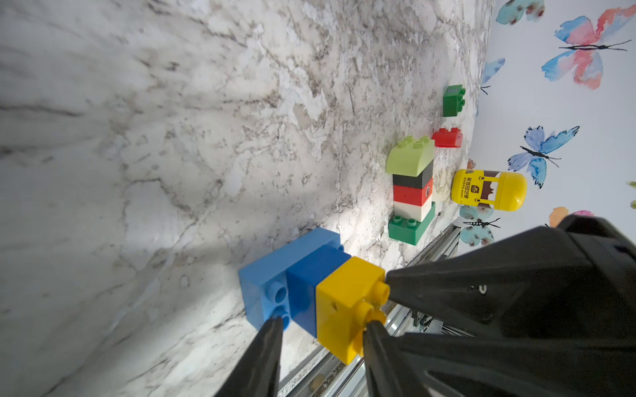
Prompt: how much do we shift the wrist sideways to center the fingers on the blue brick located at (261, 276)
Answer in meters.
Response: Left by 0.029 m.

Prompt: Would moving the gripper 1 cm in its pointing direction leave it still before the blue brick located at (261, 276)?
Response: Yes.

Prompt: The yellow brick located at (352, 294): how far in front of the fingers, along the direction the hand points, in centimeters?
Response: About 0.6 cm.

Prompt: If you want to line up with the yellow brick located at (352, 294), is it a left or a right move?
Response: Right.

